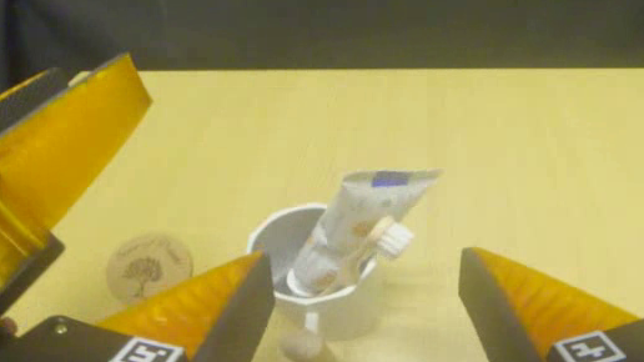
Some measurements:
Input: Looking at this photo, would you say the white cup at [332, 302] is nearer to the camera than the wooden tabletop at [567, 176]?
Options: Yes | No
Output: Yes
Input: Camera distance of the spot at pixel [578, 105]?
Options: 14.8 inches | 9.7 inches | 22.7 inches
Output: 14.8 inches
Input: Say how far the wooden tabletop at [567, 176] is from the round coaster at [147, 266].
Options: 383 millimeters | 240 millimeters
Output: 383 millimeters
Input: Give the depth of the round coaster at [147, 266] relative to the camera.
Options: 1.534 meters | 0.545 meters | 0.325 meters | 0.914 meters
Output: 0.325 meters
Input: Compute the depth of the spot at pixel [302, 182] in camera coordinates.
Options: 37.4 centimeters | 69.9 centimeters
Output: 37.4 centimeters
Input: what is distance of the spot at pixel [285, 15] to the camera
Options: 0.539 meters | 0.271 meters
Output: 0.539 meters
